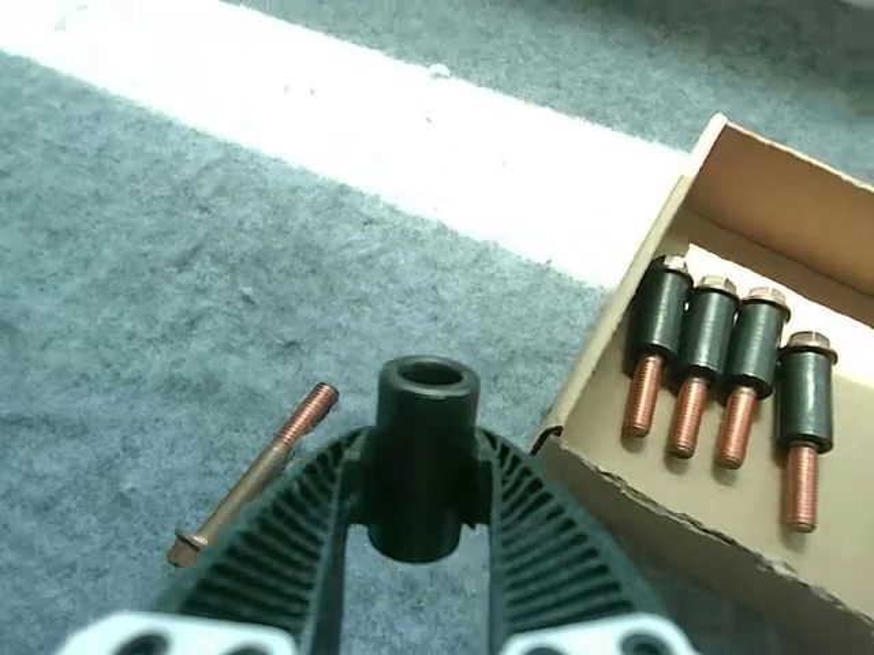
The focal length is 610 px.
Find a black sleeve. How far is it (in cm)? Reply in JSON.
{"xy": [425, 452], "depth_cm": 10.9}
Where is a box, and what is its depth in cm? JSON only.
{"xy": [765, 179], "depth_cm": 25.1}
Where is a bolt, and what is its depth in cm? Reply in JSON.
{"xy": [256, 472], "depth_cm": 20.2}
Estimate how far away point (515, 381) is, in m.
0.24
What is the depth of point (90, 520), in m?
0.20
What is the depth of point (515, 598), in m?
0.08
